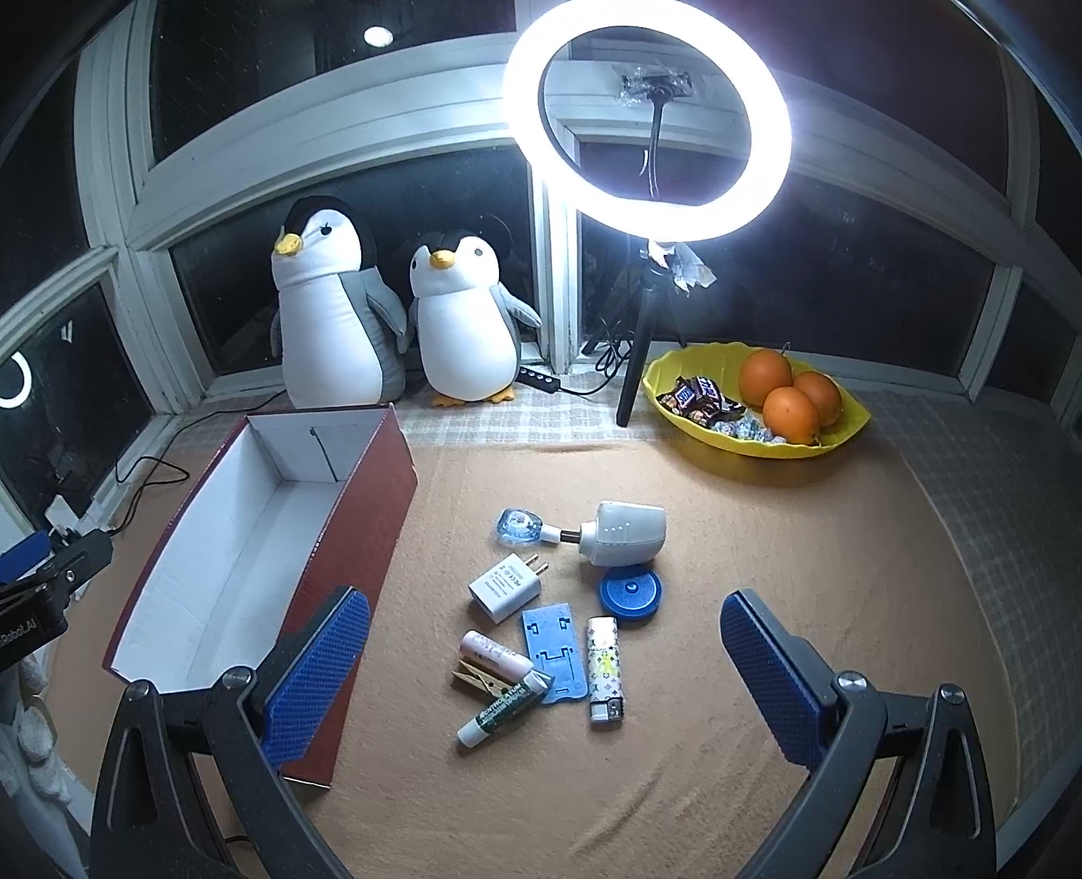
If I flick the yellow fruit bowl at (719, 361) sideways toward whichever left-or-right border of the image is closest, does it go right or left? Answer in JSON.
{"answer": "right"}
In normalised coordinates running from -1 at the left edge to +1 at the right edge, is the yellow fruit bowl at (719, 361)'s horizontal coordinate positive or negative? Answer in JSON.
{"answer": "positive"}
